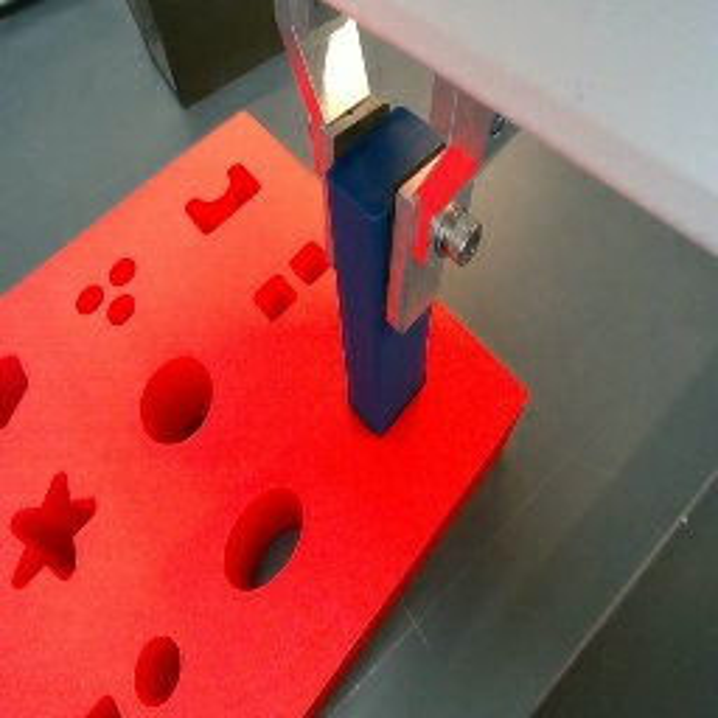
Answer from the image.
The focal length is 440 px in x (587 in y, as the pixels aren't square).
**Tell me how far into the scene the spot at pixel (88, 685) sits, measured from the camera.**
165 mm

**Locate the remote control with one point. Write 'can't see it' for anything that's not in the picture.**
can't see it

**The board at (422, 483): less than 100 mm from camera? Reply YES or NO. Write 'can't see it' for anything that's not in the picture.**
NO

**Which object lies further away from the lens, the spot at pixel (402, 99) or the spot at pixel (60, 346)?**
the spot at pixel (402, 99)

